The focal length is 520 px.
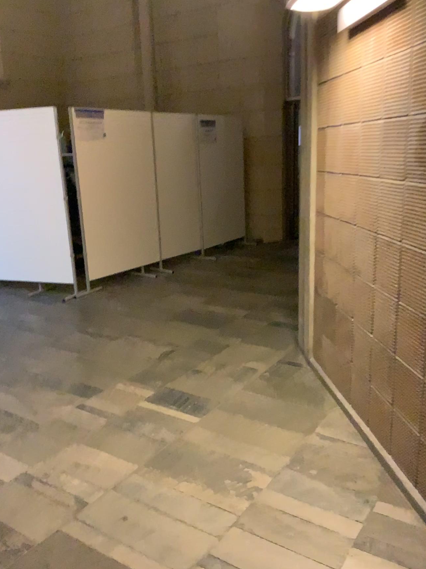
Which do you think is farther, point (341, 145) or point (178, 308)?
point (178, 308)

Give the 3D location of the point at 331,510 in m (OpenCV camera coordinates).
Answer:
(0.49, 0.93, 2.17)

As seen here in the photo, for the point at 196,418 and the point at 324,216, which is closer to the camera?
the point at 196,418

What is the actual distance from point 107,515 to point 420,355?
145 centimetres

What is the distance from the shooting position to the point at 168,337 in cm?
419

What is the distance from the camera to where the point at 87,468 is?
2.50m

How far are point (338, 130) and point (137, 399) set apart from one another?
6.40 ft

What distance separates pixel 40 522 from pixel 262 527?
0.91m

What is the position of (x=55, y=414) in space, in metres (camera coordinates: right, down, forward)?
(-0.91, 0.75, 3.02)

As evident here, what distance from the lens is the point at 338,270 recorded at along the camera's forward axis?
3030mm

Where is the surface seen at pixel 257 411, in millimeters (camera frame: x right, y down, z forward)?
(256, 727, 3002)

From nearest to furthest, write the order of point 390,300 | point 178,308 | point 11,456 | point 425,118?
point 425,118, point 390,300, point 11,456, point 178,308

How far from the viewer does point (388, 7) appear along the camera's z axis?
221 cm

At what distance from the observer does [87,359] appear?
3792mm

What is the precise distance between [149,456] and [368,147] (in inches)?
72.1

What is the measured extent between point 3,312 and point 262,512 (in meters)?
3.57

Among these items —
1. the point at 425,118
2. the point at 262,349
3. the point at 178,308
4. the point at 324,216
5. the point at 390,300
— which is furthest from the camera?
the point at 178,308

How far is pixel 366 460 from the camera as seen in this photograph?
2502 millimetres

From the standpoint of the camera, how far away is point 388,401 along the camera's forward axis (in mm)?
2438

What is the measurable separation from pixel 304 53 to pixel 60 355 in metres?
2.70

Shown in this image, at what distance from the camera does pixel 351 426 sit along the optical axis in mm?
2801

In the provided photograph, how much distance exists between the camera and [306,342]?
3.69m

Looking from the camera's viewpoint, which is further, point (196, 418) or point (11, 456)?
point (196, 418)
